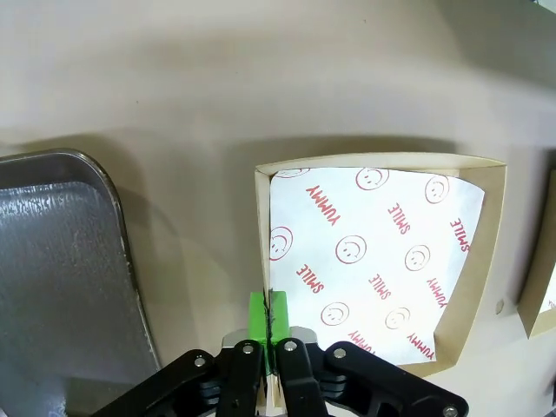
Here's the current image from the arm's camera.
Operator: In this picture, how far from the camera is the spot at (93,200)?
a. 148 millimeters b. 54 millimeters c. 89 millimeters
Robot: a
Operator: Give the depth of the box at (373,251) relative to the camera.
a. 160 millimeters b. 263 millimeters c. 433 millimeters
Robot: a
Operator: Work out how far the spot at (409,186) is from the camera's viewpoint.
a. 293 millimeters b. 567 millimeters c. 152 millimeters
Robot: c
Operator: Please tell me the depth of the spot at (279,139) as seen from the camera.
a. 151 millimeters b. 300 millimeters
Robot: a
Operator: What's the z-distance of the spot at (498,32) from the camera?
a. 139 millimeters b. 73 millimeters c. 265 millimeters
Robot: a
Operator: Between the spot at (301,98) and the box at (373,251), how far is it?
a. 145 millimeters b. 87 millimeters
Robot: b
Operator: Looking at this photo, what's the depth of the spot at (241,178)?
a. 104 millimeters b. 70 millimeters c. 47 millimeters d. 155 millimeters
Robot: d
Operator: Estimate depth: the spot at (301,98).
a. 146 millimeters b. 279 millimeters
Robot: a
